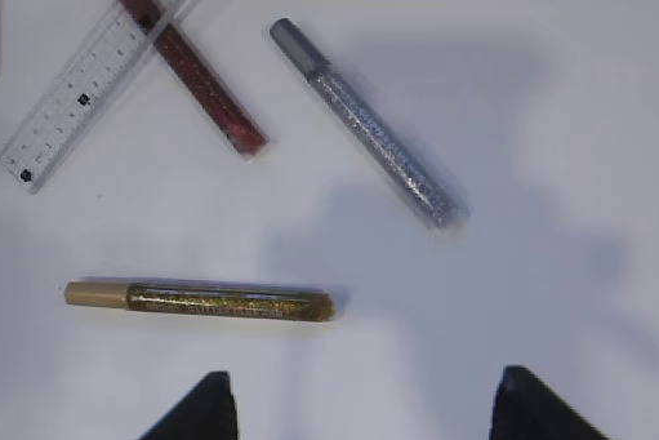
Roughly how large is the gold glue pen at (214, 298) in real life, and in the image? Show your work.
Physical size ≈ 13.3 cm
Edge pixels: (65, 290), (342, 306)
Size in pixels = √((342 − 65)² + (306 − 290)²) = 277 px
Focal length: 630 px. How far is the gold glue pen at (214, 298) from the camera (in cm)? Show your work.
Depth = focal length × physical size / size in pixels = 630 × 13.3 / 277 = 30.2 cm
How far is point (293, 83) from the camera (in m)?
0.32
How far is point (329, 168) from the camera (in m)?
0.31
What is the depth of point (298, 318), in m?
0.29
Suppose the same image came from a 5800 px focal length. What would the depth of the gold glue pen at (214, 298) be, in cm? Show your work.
Depth = focal length × physical size / size in pixels = 5800 × 13.3 / 277 = 278.5 cm
